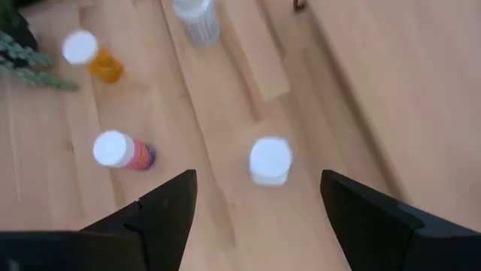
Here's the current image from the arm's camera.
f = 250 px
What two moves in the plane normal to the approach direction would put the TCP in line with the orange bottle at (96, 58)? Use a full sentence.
Lining the jaws up with the orange bottle at (96, 58) requires a translation of 195 mm left and 40 mm up.

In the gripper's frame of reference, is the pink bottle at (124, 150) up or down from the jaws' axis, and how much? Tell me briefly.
The gripper should go 49 mm down.

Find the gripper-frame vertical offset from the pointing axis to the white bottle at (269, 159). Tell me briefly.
Go 46 mm down.

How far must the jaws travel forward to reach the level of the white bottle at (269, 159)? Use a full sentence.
The along-axis distance from the fingertips to the white bottle at (269, 159) works out to 113 mm.

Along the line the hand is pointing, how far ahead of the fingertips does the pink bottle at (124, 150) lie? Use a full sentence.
The approach-axis offset between the TCP and the pink bottle at (124, 150) is 141 mm.

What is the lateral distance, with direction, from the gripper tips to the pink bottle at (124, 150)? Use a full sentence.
Relative to the jaws, the side-to-side position of the pink bottle at (124, 150) is 131 mm left.

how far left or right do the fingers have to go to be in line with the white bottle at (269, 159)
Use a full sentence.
The horizontal offset in the image from the tool tip to the white bottle at (269, 159) is 19 mm right.

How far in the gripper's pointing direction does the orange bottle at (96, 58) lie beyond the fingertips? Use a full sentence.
Only counting the approach direction, the orange bottle at (96, 58) is forward of the fingertip plane by 235 mm.

